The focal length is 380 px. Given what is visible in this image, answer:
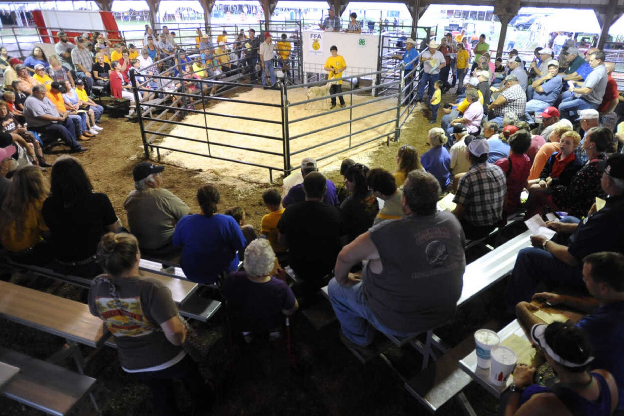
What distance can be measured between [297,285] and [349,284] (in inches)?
35.2

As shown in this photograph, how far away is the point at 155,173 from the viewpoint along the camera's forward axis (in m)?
3.58

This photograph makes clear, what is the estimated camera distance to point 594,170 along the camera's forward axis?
11.3ft

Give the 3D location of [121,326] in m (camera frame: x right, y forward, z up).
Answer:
(-1.05, 2.15, -0.65)

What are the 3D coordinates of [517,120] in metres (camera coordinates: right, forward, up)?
(3.31, 5.94, 1.40)

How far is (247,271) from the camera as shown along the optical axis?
2579mm

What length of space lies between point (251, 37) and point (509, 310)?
13536 millimetres

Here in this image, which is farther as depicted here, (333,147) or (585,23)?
(585,23)

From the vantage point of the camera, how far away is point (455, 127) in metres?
5.74

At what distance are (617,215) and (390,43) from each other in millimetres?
13917

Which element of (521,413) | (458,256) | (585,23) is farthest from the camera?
(585,23)

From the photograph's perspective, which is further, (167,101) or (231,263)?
(167,101)

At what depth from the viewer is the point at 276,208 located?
3.58m

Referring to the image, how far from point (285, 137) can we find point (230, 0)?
16.8 metres

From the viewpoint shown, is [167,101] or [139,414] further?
[167,101]

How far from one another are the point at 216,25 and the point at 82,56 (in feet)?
19.4

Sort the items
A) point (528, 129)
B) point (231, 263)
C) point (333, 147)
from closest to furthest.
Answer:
1. point (231, 263)
2. point (528, 129)
3. point (333, 147)

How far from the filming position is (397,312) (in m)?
2.28

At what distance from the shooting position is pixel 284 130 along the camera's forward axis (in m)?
5.76

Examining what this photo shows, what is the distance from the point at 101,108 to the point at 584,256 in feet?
33.3

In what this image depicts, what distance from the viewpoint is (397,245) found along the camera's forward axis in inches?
81.9

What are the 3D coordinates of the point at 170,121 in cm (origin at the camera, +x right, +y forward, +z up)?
(-244, 663, 149)
